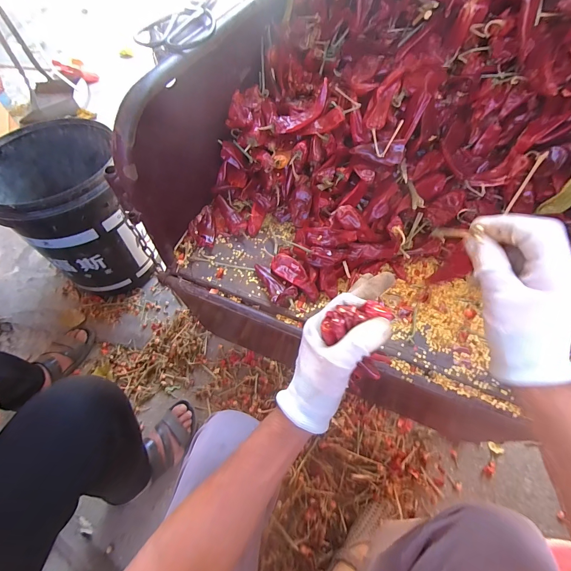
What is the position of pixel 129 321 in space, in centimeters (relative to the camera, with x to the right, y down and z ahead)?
(-44.0, 9.7, 86.2)

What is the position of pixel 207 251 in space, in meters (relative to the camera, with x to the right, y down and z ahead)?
(-0.118, -0.053, 0.459)

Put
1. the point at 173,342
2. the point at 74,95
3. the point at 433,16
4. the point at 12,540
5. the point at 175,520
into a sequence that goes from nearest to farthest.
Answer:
the point at 175,520
the point at 12,540
the point at 433,16
the point at 173,342
the point at 74,95

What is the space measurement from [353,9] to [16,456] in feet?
2.534

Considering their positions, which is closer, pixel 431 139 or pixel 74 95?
pixel 431 139

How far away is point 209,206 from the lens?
486mm

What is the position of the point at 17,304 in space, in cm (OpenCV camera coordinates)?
(-77.7, 5.0, 87.9)

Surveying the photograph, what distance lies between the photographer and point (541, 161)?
43.8 centimetres

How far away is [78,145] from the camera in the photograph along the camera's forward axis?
0.766 m

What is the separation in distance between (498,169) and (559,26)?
0.172 meters

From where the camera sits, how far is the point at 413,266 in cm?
44.1

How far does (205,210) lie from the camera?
48.1 centimetres

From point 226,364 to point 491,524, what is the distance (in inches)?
23.85

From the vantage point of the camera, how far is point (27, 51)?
1234 millimetres

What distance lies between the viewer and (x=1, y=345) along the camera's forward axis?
830mm

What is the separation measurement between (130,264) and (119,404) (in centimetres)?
48.4

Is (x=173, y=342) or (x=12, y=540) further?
(x=173, y=342)

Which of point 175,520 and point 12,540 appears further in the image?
point 12,540

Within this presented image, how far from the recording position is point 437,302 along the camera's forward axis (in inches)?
16.28

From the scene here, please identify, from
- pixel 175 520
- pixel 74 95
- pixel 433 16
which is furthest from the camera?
pixel 74 95

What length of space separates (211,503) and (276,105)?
52.4 cm

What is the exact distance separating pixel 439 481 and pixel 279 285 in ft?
2.000

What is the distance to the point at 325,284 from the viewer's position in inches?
16.21
